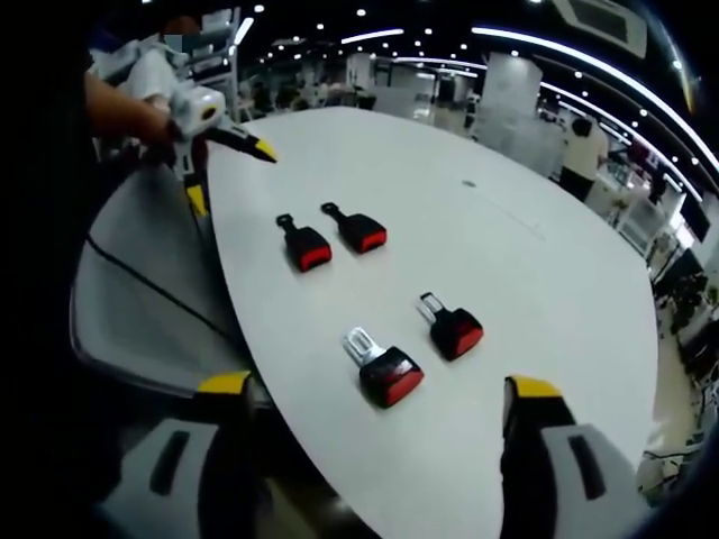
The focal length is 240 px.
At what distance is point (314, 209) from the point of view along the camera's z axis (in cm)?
43.0

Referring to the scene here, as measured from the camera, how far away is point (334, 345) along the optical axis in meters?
0.25

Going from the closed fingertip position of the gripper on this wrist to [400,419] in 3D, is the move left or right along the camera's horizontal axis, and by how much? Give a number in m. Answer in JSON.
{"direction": "right", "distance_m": 0.028}

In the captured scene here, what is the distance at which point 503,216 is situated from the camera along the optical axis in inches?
18.51

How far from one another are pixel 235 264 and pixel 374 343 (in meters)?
0.24

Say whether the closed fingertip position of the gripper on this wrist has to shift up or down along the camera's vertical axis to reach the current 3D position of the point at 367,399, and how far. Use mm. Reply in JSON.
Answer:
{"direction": "down", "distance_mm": 60}

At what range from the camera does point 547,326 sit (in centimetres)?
27.3

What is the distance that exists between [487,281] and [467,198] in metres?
0.27

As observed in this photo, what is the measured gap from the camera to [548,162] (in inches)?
80.31

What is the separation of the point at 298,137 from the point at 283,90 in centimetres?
396.4

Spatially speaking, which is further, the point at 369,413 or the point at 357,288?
the point at 357,288

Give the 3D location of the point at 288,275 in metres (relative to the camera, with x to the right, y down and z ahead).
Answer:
(-0.109, 0.001, 0.314)

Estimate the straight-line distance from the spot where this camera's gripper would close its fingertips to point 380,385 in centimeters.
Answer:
8.1

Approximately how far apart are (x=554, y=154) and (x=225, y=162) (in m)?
3.28

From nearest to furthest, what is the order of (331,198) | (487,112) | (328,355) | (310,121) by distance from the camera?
(328,355)
(331,198)
(310,121)
(487,112)

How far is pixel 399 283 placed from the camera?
315 mm

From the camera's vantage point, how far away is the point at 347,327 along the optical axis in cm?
26.6

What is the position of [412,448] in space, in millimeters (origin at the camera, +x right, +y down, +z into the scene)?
(43, 163, 177)

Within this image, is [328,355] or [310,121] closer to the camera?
[328,355]

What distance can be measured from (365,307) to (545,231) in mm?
483

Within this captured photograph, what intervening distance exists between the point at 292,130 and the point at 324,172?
61.4 centimetres

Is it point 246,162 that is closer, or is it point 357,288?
point 357,288

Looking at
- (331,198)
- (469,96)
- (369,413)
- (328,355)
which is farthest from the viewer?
(469,96)

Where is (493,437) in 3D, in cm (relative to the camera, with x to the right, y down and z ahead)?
(13.1, 16.8, 17.8)

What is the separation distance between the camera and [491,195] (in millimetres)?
538

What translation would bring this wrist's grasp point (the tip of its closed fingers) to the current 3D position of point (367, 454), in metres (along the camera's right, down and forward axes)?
(-0.004, 0.102, 0.047)

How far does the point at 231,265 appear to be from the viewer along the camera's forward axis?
0.32 meters
